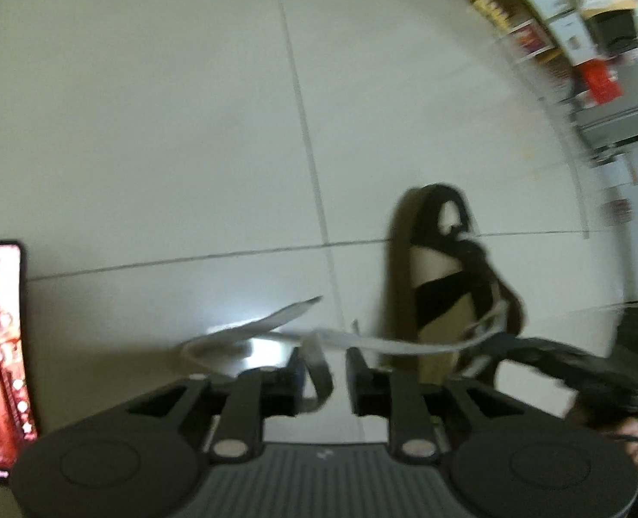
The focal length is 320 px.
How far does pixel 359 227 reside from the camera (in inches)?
10.81

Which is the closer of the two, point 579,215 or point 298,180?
point 298,180

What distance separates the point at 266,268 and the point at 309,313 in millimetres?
45

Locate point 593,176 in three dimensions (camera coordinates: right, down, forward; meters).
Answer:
(1.694, -0.550, 1.412)

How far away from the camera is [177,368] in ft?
0.580

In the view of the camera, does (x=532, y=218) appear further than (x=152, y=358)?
Yes

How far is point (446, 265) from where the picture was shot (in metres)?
0.258

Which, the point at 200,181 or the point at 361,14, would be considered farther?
the point at 361,14

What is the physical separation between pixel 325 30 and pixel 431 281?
310 millimetres

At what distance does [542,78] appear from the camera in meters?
1.128

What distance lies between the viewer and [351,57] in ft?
1.066

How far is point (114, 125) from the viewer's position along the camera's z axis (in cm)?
18.1

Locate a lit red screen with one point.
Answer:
(0, 353)

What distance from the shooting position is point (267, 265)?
0.224m

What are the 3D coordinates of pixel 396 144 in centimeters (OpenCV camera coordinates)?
(8.3, -12.4, 32.7)

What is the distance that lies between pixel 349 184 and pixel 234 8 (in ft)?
0.759

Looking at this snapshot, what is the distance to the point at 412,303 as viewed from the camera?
0.865 ft

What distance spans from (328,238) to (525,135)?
690 millimetres
